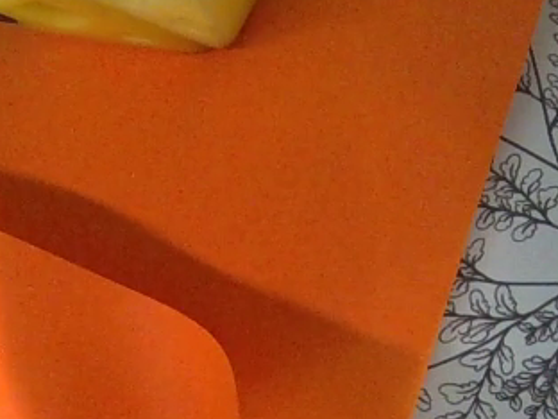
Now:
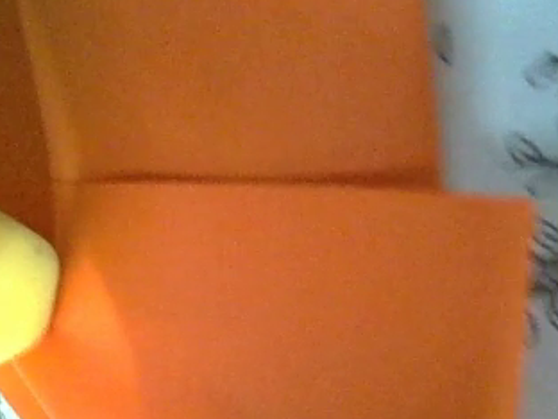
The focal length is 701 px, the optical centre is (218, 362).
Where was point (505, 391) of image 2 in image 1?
out of view
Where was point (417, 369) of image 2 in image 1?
out of view
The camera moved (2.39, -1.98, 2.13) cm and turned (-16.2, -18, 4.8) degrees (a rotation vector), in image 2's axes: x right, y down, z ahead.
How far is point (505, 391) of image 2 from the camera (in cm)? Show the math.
Match in image 1: out of view, so can't triangulate
Depth by eye: about 7.2 cm
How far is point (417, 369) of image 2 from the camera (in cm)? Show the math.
Match in image 1: out of view, so can't triangulate
Depth by eye: about 7.5 cm
